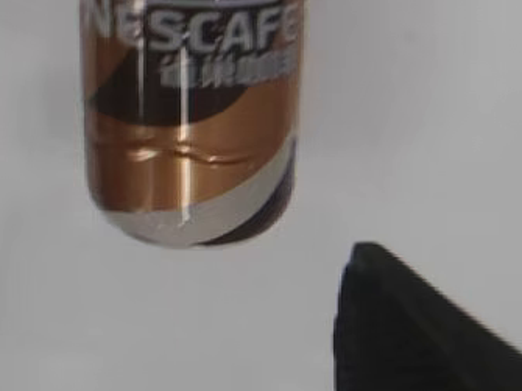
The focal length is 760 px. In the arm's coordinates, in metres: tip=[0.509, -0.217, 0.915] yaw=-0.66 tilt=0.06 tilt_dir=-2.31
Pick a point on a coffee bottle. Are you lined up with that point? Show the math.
Coffee bottle: pixel (190, 13)
Going straight down, the gripper lands at: (140, 88)
Offset right in the picture: about 0.011 m
Offset up in the picture: about 0.019 m
Picture right, in the arm's axes = (cos(yaw), sin(yaw)) = (cos(-0.66), sin(-0.66)) = (0.790, -0.613)
Picture up, in the arm's axes = (-sin(yaw), cos(yaw)) = (0.613, 0.790)
Move = offset right * picture right + offset up * picture up = 0.011 * (0.790, -0.613) + 0.019 * (0.613, 0.790) = (0.020, 0.008) m
New position = tip + move = (0.509, -0.217) + (0.020, 0.008) = (0.529, -0.209) m
Length of the move = sqrt(0.020^2 + 0.008^2) = 0.022 m
Lined up (within 0.02 m)? 0.022 >= 0.02, so no
